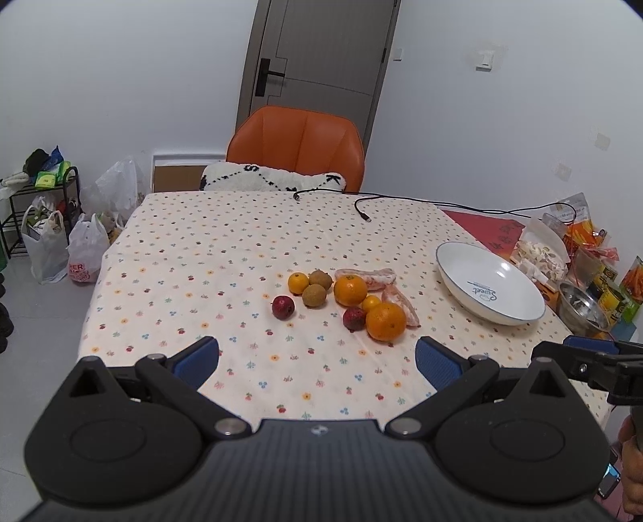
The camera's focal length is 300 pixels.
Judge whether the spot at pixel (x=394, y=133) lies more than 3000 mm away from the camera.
Nope
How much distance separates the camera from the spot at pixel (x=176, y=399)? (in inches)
Roughly 2.6 in
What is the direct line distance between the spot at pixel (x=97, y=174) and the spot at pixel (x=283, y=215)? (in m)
Roughly 1.584 m
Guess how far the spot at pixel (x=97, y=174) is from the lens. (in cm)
Roughly 136.2 cm
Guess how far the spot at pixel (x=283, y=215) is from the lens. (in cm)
Roughly 53.2 cm
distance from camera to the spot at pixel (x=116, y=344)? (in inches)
Roughly 9.1 in
